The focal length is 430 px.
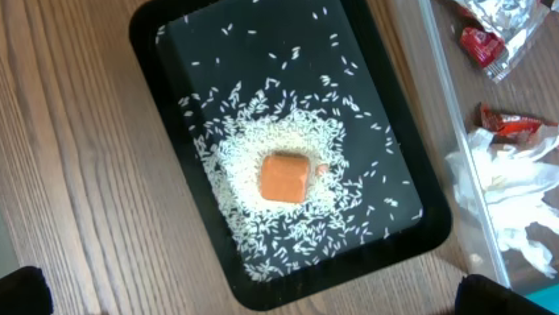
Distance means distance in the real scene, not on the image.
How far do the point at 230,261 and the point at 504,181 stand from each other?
9.19 inches

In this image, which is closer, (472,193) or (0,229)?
(472,193)

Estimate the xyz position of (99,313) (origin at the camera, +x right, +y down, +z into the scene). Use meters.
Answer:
(-0.170, 0.146, 0.397)

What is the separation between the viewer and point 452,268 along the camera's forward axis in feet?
1.280

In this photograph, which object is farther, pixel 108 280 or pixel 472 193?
pixel 108 280

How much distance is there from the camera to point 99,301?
1.301 ft

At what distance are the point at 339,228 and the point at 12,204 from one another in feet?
1.003

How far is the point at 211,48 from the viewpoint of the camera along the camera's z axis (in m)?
0.375

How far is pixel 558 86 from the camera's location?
0.375 m

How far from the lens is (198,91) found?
1.239 ft

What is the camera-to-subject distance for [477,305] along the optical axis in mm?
91

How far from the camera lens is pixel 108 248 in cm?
39.3

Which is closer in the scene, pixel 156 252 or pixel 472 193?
pixel 472 193

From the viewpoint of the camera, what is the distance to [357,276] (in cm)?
38.1

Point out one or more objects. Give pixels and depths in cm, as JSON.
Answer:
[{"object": "orange cube", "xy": [284, 177], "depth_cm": 35.8}, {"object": "black tray", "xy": [384, 257], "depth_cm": 38.3}]

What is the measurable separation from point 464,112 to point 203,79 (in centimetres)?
22.9

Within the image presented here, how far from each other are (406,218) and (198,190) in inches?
7.27

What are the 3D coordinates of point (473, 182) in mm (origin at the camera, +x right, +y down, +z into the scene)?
(125, 16, 285)
